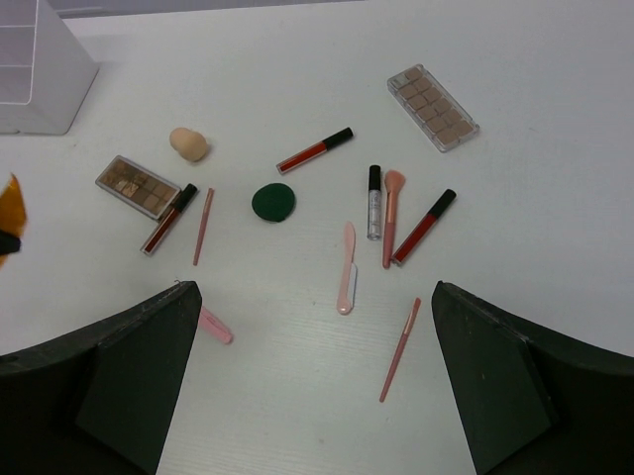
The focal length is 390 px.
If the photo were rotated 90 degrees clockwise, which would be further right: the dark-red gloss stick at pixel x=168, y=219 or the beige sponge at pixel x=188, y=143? The beige sponge.
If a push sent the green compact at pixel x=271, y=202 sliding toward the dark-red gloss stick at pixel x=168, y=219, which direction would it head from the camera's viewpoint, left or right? Left.
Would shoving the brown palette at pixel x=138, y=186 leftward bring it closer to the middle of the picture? No.
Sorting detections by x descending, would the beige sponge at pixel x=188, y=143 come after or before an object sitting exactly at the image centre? After.
